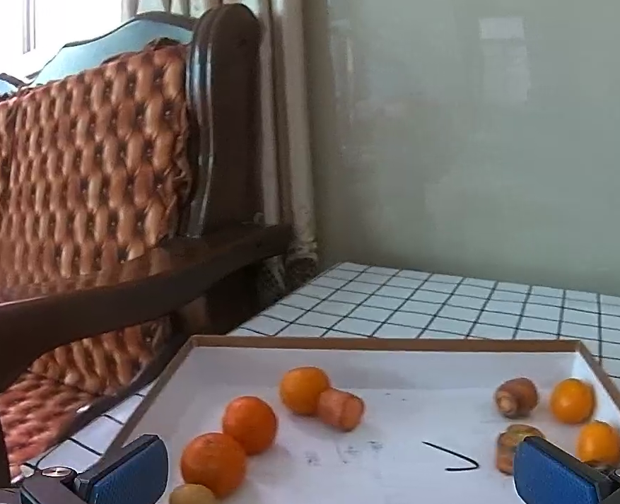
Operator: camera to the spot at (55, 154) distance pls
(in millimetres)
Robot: 839
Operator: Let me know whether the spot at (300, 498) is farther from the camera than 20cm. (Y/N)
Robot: Y
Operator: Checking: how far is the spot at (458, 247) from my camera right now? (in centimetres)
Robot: 75.3
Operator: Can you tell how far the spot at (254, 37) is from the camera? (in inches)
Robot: 29.7
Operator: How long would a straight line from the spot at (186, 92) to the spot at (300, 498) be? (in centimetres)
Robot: 57.8
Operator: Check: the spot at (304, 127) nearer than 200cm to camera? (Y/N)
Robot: Y
